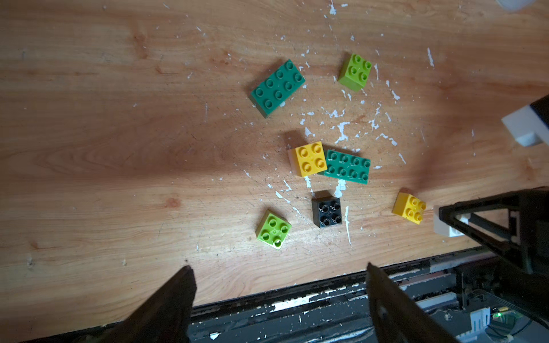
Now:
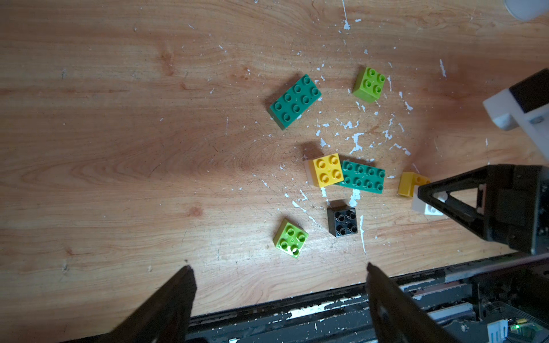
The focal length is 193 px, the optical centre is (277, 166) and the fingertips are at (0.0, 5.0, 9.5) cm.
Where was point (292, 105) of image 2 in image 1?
[274, 92]
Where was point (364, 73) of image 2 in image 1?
[350, 59]
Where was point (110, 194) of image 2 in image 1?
[80, 185]
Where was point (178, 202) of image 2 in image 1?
[154, 193]
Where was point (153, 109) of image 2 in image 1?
[126, 94]
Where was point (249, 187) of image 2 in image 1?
[230, 178]
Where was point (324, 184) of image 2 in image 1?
[307, 174]
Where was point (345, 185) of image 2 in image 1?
[329, 175]
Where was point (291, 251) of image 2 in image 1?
[273, 243]
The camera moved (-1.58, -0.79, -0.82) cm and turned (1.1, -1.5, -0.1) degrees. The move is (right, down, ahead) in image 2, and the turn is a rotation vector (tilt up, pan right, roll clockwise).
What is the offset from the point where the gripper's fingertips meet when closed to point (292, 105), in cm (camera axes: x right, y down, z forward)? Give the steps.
Same point in image 1: (274, 92)
Lens distortion: small
Corrected for the turn = (274, 92) rotated by (-1.1, 1.5, 0.1) degrees = (279, 96)
Parallax in x = 279 − 292 = -13 px
Pixels from centre = 279 − 277 = 2 px
Depth = (focal length × move right − pixels from centre × move ahead) / parallax = (193 × (-1.58) − 2 × (-0.82)) / (-13) = (-304.94 − (-1.64)) / (-13) = -303.3 / (-13) = 23.3 cm
Right of the camera ≈ 1.8 cm
Down from the camera ≈ -6.9 cm
From the fingertips = (right, down, depth) − fingertips = (1.8, -6.9, 23.3) − (0.0, 5.0, 9.5) = (1.8, -11.9, 13.8) cm
Would closing now pinch that exact spot? no
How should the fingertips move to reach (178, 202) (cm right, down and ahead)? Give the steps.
Same point in image 1: (154, 193)
Lens distortion: small
Corrected for the turn = (154, 193) rotated by (-1.1, 1.5, 0.1) degrees = (161, 196)
Parallax in x = 161 − 178 = -17 px
Pixels from centre = 161 − 277 = -116 px
Depth = (focal length × move right − pixels from centre × move ahead) / parallax = (193 × (-1.58) − (-116) × (-0.82)) / (-17) = (-304.94 − 95.12) / (-17) = -400.06 / (-17) = 23.5 cm
Right of the camera ≈ -12.1 cm
Down from the camera ≈ 4.1 cm
From the fingertips = (right, down, depth) − fingertips = (-12.1, 4.1, 23.5) − (0.0, 5.0, 9.5) = (-12.1, -0.9, 14.0) cm
Would closing now pinch that exact spot? no
